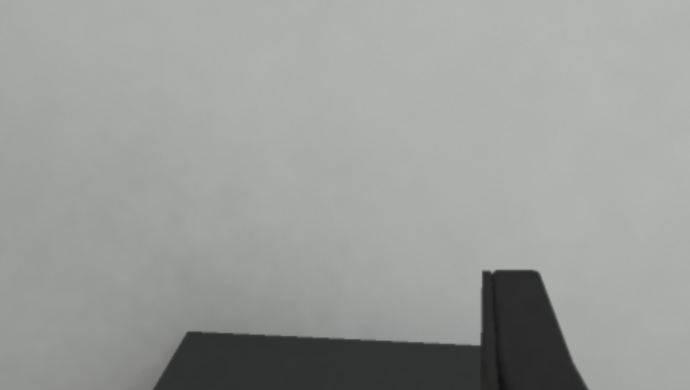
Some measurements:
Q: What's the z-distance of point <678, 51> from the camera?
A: 0.226 m
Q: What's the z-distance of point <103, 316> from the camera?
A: 0.281 m
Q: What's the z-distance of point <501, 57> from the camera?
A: 0.233 m
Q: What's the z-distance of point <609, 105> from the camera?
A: 0.234 m
